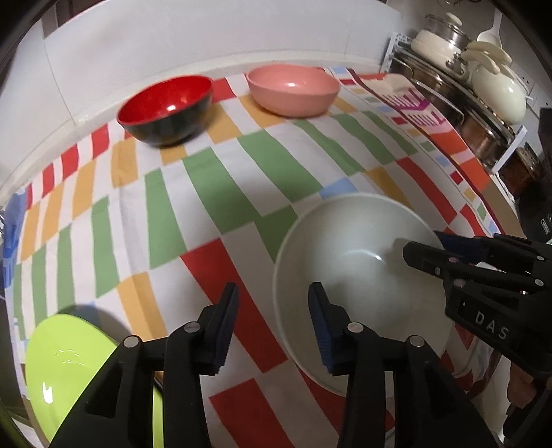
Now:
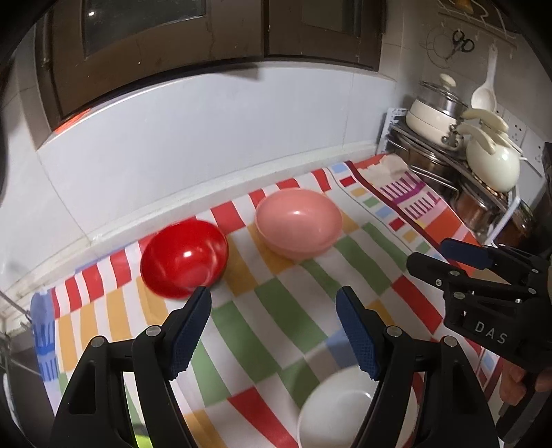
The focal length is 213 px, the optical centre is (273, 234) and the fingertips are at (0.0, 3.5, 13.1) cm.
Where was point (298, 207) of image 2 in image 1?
[294, 81]
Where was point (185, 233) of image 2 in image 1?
[171, 88]
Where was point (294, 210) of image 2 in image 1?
[289, 82]
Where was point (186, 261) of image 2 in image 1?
[169, 112]
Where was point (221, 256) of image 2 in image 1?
[205, 106]
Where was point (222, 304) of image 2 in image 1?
[198, 150]
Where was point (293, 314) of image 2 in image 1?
[281, 160]
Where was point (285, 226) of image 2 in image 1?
[278, 92]
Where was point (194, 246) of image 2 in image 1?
[178, 98]
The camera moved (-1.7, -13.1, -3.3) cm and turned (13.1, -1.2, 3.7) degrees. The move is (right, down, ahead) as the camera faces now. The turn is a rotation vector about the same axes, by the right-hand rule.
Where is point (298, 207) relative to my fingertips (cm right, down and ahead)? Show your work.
Same point in image 1: (294, 81)
Lens distortion: too large to triangulate
Depth: about 34.6 cm
Right of the camera = (x - centre x) * depth / focal length = (298 - 273) * 34.6 / 213 = 4.1 cm
Down from the camera = (y - centre y) * depth / focal length = (207 - 234) * 34.6 / 213 = -4.4 cm
Offset = (right, down, depth) - fingertips = (4.1, -4.4, 34.6) - (0.0, 3.5, 13.1) = (4.1, -7.9, 21.5) cm
Between the fingers? no
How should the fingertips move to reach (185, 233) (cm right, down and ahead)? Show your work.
Same point in image 1: (171, 88)
Lens distortion: too large to triangulate
Depth: about 28.4 cm
Right of the camera: about -12.6 cm
Down from the camera: about -0.2 cm
Offset = (right, down, depth) - fingertips = (-12.6, -0.2, 28.4) - (0.0, 3.5, 13.1) = (-12.6, -3.7, 15.3) cm
Between the fingers? no
